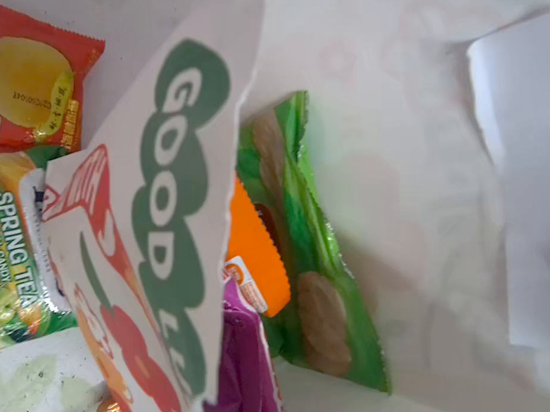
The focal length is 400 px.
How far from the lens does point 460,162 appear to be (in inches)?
7.36

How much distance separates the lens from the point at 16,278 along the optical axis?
8.32 inches

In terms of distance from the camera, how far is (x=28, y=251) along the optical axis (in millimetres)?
215

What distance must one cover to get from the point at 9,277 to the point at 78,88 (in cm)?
14.9

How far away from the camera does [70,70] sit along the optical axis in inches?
11.33

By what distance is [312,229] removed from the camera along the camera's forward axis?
8.70 inches

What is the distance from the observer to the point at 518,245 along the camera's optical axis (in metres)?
0.184

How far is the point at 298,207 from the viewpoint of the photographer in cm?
22.2

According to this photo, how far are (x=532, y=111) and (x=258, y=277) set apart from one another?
0.123 metres

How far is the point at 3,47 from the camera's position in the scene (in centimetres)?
26.8

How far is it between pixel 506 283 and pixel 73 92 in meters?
0.292

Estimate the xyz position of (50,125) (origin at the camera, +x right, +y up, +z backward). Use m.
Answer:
(-0.164, 0.054, -0.274)

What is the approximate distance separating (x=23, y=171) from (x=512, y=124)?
254 millimetres

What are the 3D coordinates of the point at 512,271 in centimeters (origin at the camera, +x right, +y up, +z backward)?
(9.9, -2.7, -18.7)

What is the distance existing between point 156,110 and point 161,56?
0.012 meters

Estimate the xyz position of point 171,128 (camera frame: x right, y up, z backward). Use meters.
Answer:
(-0.023, 0.015, -0.086)

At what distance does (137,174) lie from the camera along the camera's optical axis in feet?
0.309
